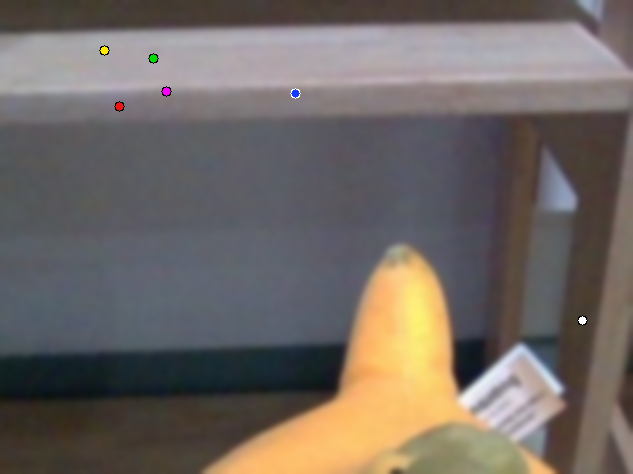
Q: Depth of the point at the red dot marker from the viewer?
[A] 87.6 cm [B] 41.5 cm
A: B
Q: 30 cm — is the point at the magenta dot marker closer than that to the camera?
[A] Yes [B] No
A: B
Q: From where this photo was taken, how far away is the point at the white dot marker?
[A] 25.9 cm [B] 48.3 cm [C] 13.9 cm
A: B
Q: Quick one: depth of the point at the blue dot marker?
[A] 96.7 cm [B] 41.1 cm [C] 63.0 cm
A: B
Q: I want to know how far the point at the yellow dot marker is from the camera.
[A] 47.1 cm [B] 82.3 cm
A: A
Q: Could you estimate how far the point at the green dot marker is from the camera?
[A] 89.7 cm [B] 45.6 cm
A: B
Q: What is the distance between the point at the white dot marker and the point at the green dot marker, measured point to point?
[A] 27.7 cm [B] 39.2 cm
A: A
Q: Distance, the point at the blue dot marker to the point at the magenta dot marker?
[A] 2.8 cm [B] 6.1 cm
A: B
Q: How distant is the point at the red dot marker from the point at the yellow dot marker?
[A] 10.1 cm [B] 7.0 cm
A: B
